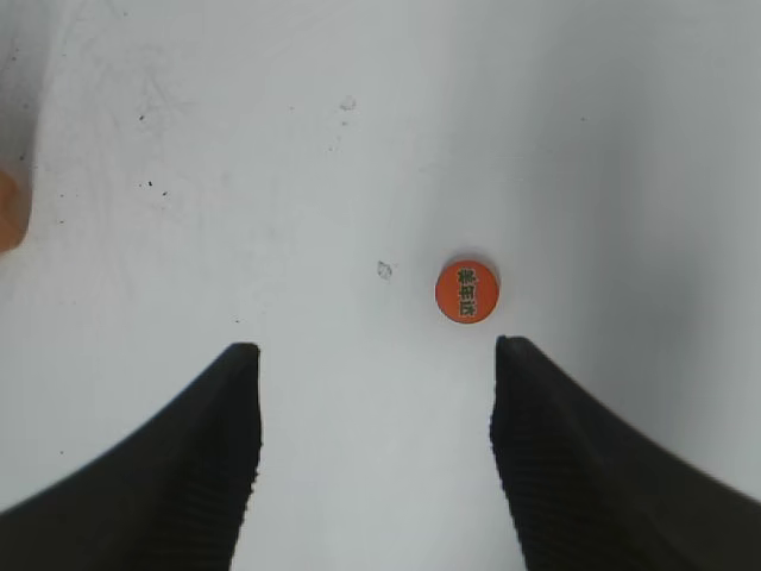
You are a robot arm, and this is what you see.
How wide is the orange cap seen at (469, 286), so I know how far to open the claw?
2.8 cm
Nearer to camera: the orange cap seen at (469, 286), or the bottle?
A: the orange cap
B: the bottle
A
